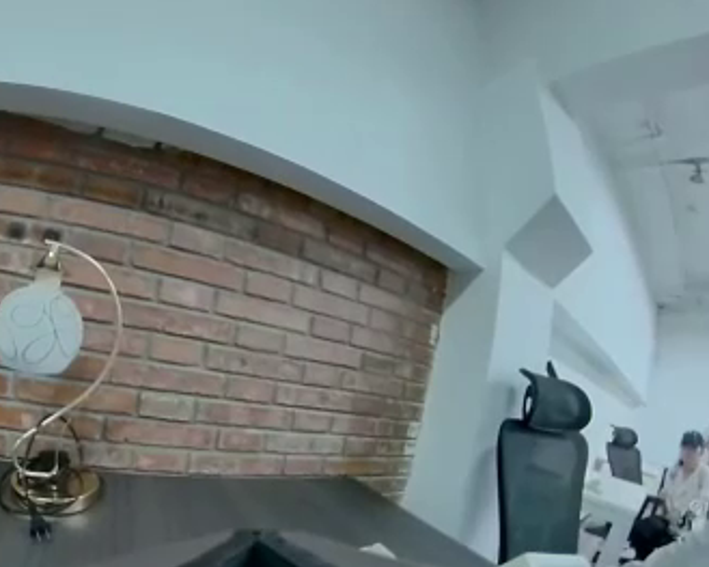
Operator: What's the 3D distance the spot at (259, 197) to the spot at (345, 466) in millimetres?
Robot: about 717 millimetres
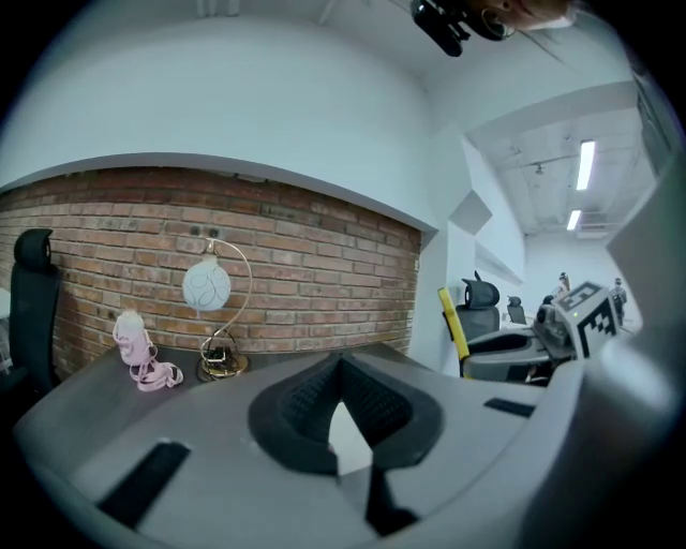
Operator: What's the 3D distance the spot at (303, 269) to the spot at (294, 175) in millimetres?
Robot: about 353 millimetres
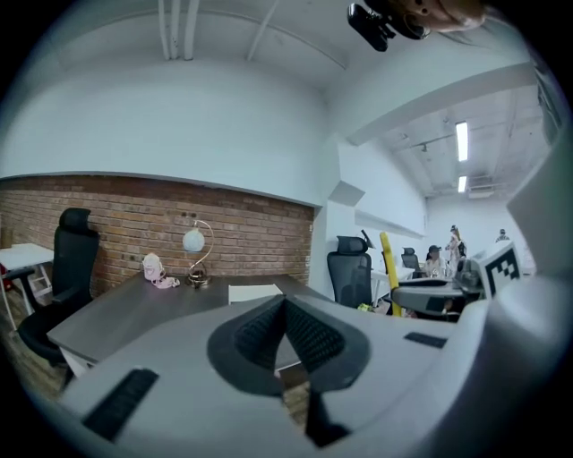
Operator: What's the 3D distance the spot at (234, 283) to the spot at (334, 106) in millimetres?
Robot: about 2129 millimetres
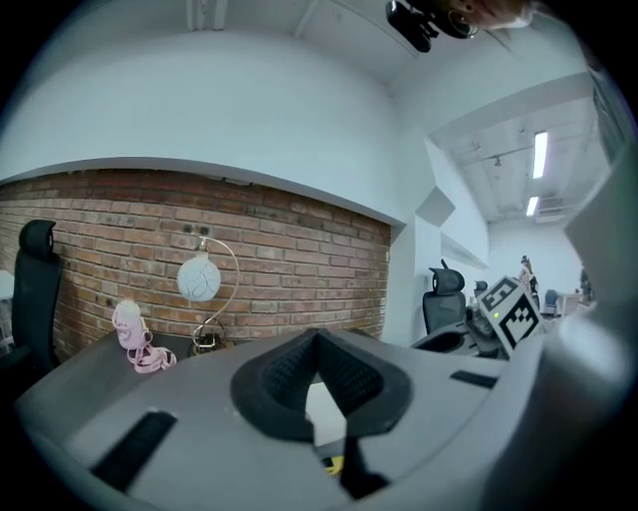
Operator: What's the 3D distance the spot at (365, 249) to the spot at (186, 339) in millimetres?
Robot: about 987 millimetres
